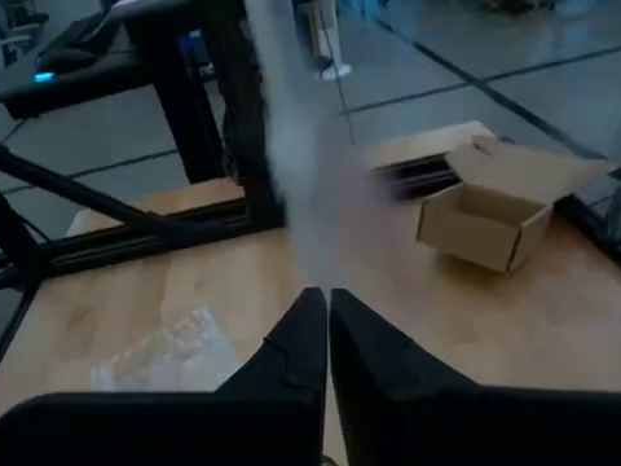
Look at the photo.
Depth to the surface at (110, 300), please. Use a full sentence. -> The camera sees the surface at (110, 300) at a depth of 54.3 cm.
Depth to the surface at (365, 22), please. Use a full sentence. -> The camera sees the surface at (365, 22) at a depth of 422.8 cm.
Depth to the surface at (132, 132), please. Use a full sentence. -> The camera sees the surface at (132, 132) at a depth of 297.7 cm.
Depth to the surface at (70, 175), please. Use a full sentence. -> The camera sees the surface at (70, 175) at a depth of 259.2 cm.
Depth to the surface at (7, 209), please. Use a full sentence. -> The camera sees the surface at (7, 209) at a depth of 53.4 cm.
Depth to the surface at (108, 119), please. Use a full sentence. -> The camera sees the surface at (108, 119) at a depth of 330.4 cm.
